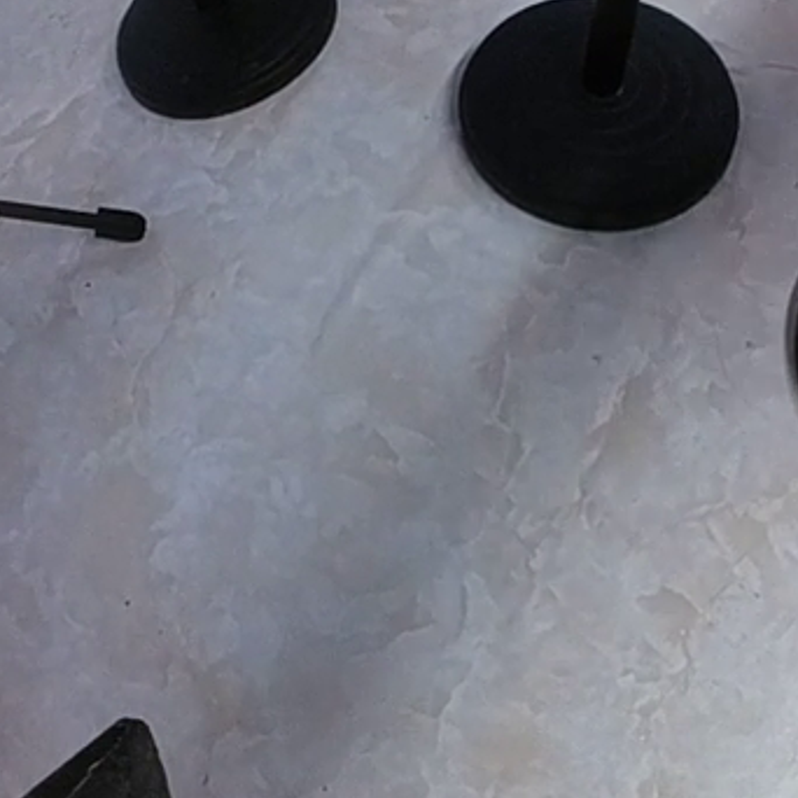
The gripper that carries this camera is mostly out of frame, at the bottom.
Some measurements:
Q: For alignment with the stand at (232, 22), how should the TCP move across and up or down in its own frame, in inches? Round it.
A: Left by 5 inches, then up by 3 inches.
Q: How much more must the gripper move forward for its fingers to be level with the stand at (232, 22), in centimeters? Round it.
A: 31 centimeters.
